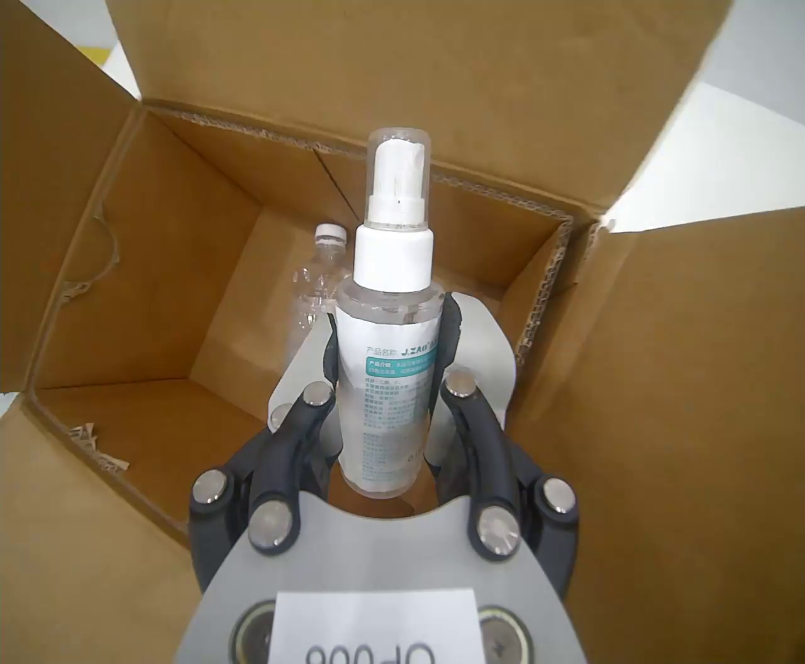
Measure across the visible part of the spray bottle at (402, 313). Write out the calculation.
Physical size ≈ 3.4 cm
Opposite edges: (336, 313), (440, 313)
Apparent size = 440 - 336 = 104 px
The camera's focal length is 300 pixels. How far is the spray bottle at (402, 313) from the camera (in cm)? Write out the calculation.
Distance = focal length · physical size / apparent size = 300 · 3.4 / 104 = 9.8 cm
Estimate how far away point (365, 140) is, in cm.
15.3
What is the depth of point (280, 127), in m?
0.17
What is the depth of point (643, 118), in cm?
9.9
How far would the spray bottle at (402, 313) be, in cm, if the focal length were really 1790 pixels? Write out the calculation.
Distance = focal length · physical size / apparent size = 1790 · 3.4 / 104 = 58.5 cm
